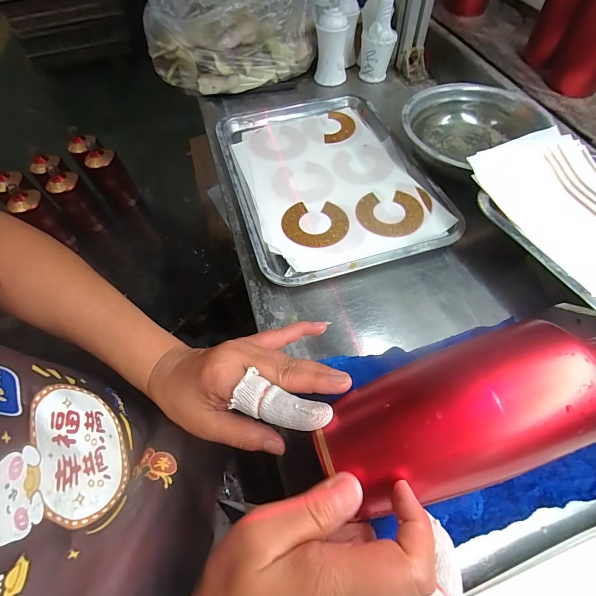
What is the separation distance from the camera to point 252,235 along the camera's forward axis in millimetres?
398

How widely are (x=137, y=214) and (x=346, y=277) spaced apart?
0.831 metres

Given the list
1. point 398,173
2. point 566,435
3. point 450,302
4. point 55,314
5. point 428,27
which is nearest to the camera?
point 566,435

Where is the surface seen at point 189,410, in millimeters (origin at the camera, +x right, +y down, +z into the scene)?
(-80, 83, 245)

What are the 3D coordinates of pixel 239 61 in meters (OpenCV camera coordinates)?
(-0.099, -0.401, 0.561)

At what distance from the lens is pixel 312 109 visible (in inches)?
22.04

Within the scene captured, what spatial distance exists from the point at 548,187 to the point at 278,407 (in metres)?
0.399

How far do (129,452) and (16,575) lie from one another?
0.326ft

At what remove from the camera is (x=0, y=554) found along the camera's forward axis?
0.146 metres

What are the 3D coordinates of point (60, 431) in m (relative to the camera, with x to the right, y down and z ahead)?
(-0.145, 0.082, 0.202)

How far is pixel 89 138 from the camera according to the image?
896mm

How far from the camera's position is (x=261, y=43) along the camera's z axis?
22.22 inches

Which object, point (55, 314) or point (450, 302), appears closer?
point (55, 314)

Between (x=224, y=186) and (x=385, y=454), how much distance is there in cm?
40.2

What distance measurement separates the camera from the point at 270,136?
52.1 centimetres

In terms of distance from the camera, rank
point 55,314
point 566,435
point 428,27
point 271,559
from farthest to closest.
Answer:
point 428,27
point 55,314
point 566,435
point 271,559

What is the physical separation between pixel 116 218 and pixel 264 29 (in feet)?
2.089

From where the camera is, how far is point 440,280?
38.7 cm

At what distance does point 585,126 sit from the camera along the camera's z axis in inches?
19.23

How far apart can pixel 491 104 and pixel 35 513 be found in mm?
673

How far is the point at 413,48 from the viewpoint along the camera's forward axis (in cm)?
60.6

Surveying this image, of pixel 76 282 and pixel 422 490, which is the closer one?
pixel 422 490

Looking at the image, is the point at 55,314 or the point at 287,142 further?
the point at 287,142
